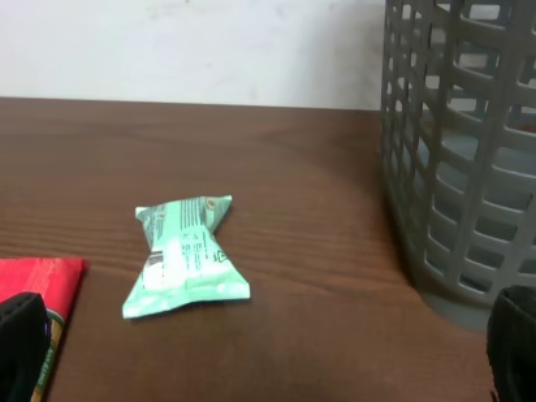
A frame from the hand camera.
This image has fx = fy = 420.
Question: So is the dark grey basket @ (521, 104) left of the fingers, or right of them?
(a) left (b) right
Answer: b

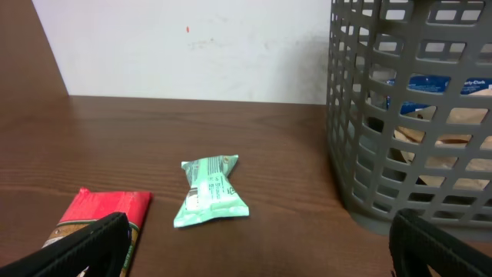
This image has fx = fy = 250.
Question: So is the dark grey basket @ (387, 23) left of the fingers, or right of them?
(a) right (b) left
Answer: a

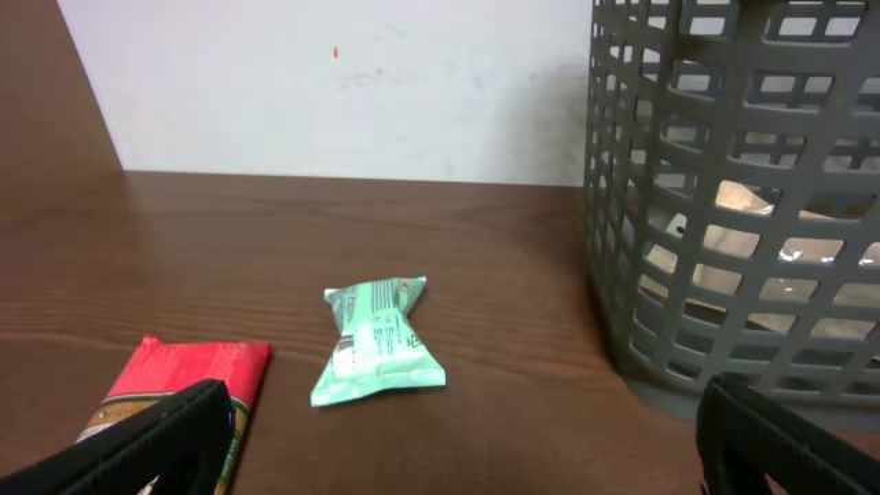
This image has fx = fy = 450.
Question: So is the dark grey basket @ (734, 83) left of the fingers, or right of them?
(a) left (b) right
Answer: b

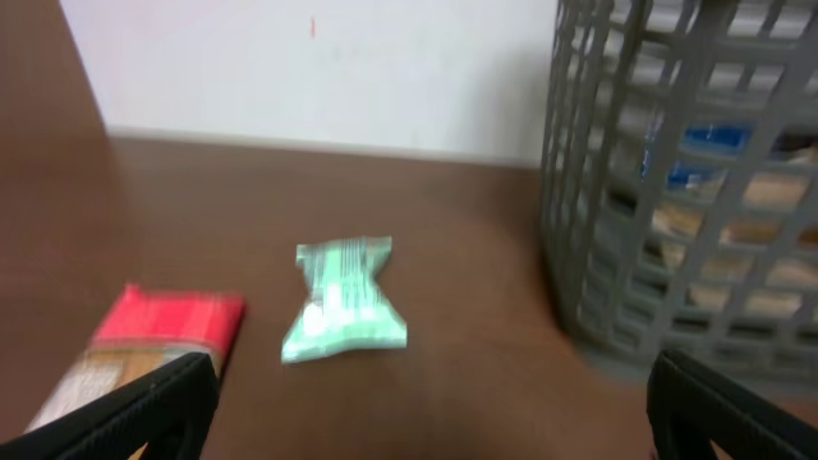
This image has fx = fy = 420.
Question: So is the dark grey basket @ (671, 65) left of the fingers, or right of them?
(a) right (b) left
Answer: a

